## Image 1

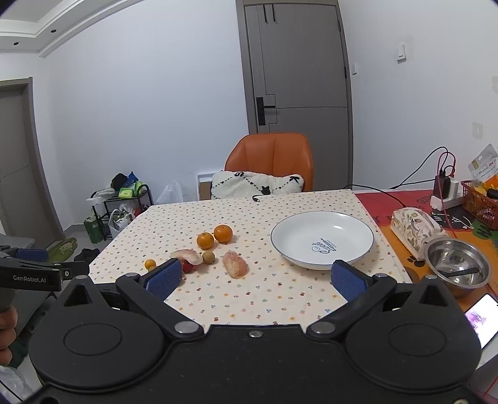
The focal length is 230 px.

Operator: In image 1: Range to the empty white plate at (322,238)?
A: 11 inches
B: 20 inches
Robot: B
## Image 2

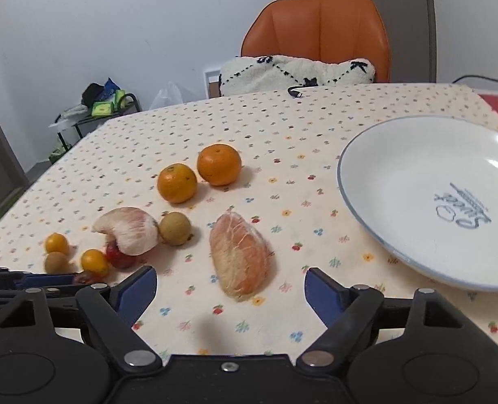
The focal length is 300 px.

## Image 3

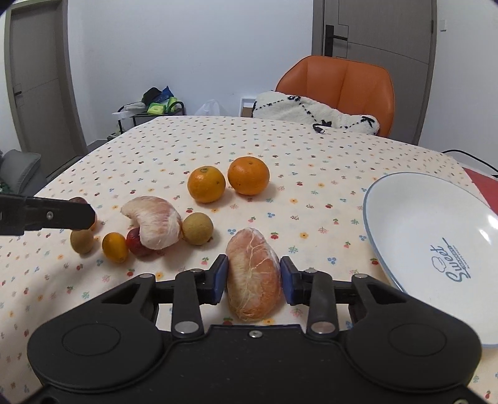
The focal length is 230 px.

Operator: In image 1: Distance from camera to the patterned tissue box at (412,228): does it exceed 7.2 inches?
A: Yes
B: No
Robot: A
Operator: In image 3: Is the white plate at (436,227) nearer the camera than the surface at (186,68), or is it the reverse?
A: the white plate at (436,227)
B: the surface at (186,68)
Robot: A
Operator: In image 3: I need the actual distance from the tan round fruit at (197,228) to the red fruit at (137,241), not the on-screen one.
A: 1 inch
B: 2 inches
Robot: B
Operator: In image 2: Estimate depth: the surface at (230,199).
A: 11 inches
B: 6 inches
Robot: A
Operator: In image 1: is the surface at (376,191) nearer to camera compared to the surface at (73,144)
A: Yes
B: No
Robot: A
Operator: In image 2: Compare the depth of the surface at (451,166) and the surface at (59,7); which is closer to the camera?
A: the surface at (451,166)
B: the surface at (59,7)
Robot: A
